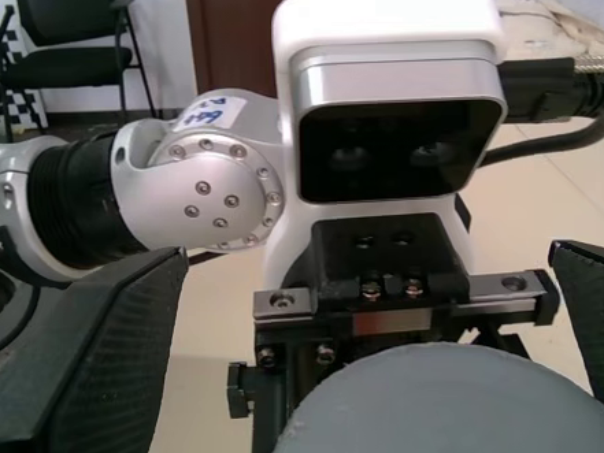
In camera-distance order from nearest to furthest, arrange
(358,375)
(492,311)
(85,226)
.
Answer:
(358,375) < (492,311) < (85,226)

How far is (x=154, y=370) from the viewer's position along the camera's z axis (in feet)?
0.28

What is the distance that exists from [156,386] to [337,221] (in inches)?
2.81

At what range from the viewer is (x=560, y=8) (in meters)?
1.09

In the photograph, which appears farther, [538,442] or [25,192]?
[25,192]

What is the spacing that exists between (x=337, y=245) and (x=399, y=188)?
2.1 cm

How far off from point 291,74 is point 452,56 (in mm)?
33

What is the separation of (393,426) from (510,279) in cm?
7.1

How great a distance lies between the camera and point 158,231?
222mm

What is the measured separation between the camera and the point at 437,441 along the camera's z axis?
0.241 ft

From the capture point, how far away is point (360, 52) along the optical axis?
10.6cm

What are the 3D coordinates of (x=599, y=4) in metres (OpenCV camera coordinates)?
(0.581, -0.434, 1.008)

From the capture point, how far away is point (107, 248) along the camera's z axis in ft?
0.76

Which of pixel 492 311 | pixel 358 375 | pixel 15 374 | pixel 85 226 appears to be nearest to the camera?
pixel 15 374

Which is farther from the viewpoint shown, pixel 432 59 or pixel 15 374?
pixel 432 59

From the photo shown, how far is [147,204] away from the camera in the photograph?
21.5cm

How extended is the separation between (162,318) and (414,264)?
0.06 m

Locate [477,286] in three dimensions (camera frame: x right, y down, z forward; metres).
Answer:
(0.043, 0.015, 0.131)

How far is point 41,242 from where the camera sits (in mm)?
230

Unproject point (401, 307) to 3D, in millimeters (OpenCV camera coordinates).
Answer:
(23, 18, 124)

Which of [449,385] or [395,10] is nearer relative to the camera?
[449,385]

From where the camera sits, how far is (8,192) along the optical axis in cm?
22.8
